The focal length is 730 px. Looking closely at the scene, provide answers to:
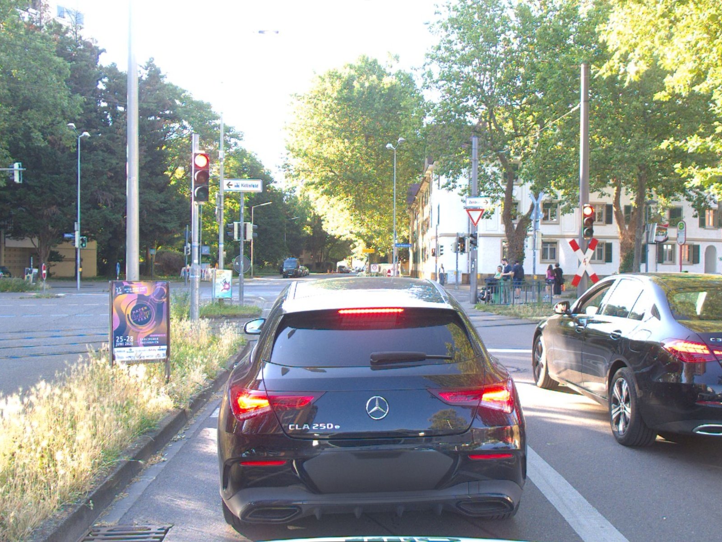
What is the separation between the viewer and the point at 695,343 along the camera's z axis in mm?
5531

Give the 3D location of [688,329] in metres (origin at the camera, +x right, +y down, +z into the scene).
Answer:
(2.51, 0.43, 5.57)

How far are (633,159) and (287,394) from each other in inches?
1384

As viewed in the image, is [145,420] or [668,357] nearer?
[668,357]

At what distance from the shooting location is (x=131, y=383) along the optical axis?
25.4ft

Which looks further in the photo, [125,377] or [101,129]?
[101,129]

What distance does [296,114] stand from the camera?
2554 inches

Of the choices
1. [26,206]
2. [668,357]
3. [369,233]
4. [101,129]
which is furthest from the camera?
[369,233]

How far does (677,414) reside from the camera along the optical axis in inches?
220

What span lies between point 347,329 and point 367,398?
0.57m

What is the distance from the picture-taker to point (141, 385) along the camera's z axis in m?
7.60

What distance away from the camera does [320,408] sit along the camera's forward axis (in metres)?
3.53

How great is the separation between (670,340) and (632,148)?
2850cm

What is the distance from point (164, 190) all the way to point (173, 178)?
3.52 meters

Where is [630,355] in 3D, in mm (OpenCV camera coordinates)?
(2327, 694, 6299)

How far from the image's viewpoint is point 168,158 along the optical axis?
60.9m

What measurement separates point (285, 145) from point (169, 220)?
16.1 meters

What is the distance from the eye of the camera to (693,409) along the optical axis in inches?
212

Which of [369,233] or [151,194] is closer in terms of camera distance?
[151,194]

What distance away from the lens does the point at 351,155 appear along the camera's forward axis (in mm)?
61127

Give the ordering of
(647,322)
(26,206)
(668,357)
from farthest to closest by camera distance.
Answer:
1. (26,206)
2. (647,322)
3. (668,357)

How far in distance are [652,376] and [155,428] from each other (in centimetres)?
415

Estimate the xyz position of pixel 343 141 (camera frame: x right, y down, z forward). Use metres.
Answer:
(-1.57, -11.30, 66.61)
